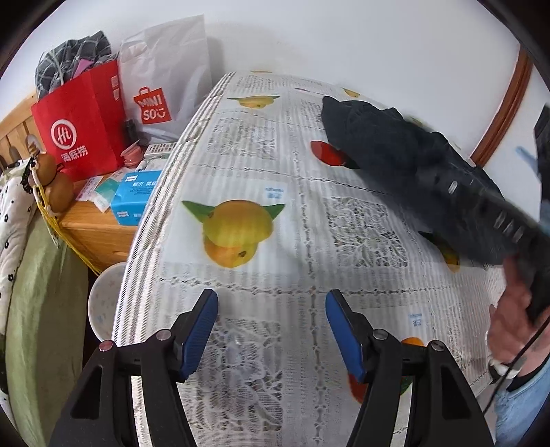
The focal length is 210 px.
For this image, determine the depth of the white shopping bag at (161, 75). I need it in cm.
About 29.8 cm.
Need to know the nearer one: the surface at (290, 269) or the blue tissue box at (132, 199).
The surface at (290, 269).
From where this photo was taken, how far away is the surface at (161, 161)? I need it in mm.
About 402 mm.
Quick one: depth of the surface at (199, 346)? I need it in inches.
About 3.2 in.
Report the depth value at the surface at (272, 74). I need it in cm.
About 40.8 cm.
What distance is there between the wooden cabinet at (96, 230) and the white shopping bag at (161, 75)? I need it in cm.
About 35.3 cm.
